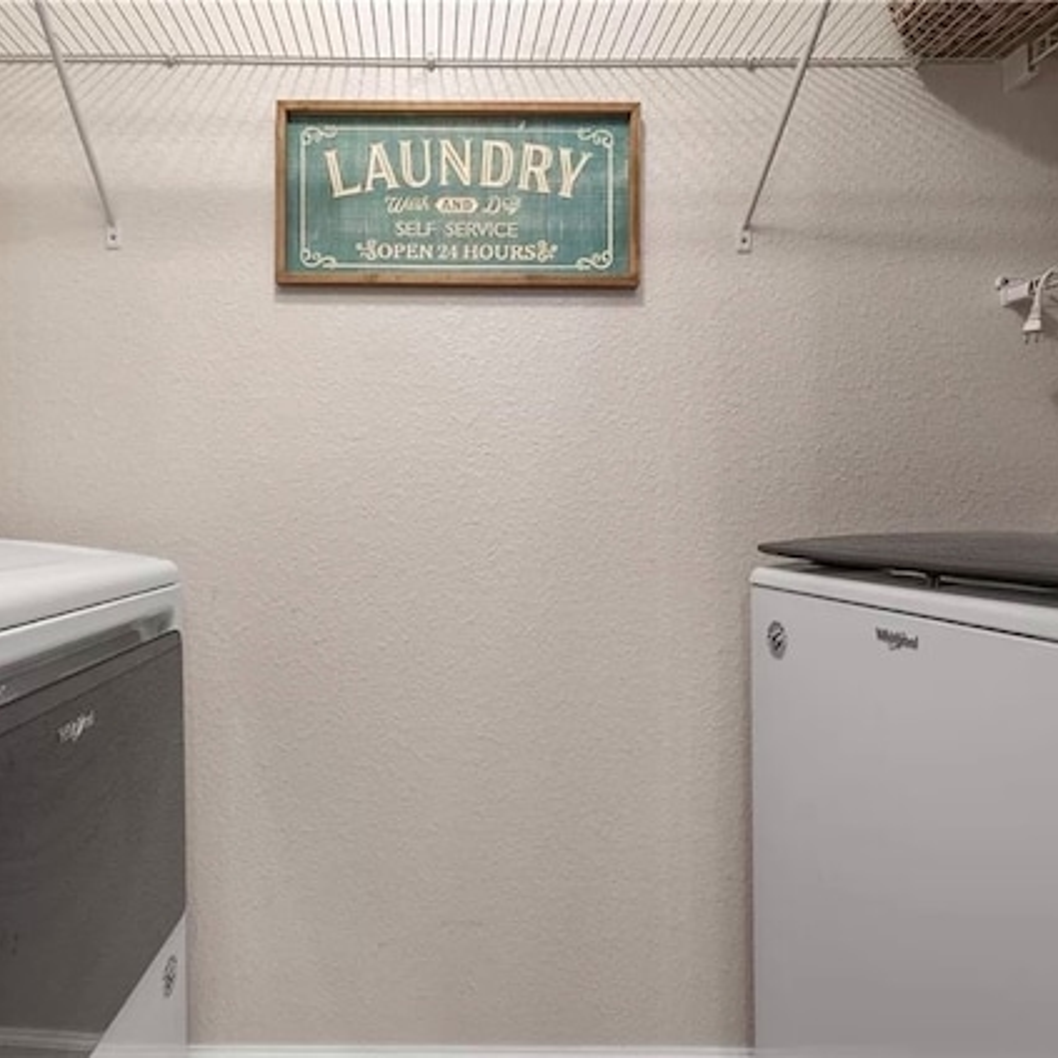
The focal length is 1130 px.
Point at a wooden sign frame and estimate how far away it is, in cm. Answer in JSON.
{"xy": [458, 193], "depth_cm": 189.1}
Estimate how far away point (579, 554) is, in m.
1.899
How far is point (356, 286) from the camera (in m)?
1.890
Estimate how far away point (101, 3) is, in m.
1.883
